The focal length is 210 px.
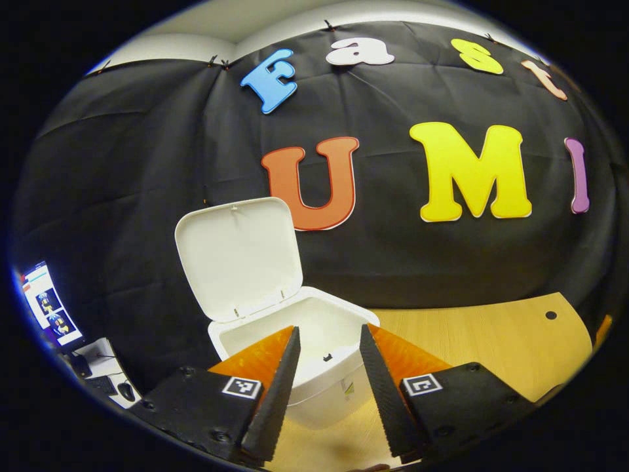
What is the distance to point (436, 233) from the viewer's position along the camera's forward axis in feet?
1.499

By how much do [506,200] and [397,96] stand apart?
1.422ft

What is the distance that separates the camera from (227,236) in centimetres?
26.3

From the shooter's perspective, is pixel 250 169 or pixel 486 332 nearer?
pixel 486 332

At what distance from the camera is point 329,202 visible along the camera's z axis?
557mm

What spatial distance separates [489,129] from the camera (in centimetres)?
33.6

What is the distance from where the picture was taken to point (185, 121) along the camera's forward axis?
0.607 metres

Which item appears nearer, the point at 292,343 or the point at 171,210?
the point at 292,343

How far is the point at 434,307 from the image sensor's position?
20.88 inches

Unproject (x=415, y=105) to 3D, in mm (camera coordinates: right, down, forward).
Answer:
(259, -405, 411)

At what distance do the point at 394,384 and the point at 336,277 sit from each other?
532mm

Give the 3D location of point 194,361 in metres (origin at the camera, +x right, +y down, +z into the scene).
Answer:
(-0.518, 0.583, 0.618)

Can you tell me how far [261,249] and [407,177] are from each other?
39.3 centimetres

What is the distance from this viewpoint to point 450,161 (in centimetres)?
40.8

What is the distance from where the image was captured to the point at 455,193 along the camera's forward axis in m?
0.418

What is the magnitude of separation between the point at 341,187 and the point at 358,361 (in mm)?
464

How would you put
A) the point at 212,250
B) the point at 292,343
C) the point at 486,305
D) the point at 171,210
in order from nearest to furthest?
1. the point at 292,343
2. the point at 212,250
3. the point at 486,305
4. the point at 171,210
